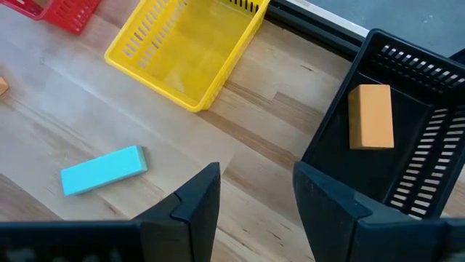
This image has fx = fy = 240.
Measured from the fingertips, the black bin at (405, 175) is 19.9 centimetres away.
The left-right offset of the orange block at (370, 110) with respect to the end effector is 11.6 centimetres to the right.
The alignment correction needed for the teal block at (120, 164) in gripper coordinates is 13.6 centimetres to the left and 6.5 centimetres down.
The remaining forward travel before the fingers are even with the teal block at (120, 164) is 12.6 centimetres.
